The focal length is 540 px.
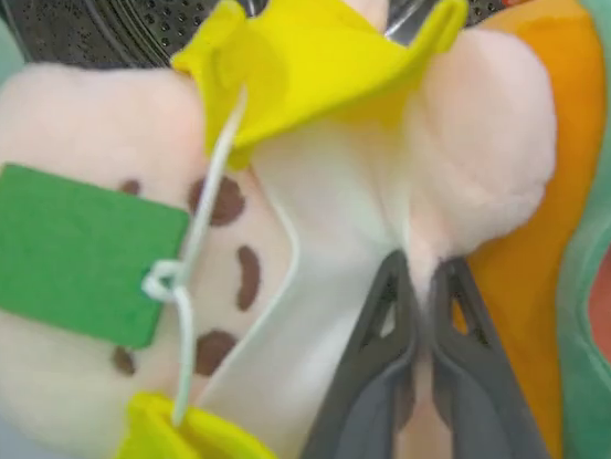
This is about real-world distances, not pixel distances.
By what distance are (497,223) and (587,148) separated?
2.4 cm

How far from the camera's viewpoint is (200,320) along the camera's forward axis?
3.98 inches

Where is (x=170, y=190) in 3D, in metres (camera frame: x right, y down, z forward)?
(-0.022, -0.007, 0.100)

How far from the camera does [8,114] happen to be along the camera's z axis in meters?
0.103

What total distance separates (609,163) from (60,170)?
3.77 inches

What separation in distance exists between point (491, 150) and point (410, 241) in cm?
2.2

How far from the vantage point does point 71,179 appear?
10.0 cm

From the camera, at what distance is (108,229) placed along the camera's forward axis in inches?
3.85

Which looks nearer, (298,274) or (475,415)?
(475,415)

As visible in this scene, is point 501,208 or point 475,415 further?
point 501,208

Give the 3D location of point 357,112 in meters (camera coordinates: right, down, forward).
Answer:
(0.009, -0.020, 0.095)

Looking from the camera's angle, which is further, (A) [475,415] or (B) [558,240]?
(B) [558,240]

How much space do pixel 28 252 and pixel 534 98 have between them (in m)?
0.087

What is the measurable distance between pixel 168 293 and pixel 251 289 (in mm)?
13

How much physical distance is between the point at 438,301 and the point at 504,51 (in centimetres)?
4.5

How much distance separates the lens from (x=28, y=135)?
0.334 feet

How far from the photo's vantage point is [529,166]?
8.8cm

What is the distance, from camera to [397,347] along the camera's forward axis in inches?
3.15

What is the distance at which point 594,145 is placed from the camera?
94 mm

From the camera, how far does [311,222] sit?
0.322ft

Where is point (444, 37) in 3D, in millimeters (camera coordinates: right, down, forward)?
(24, -33, 91)
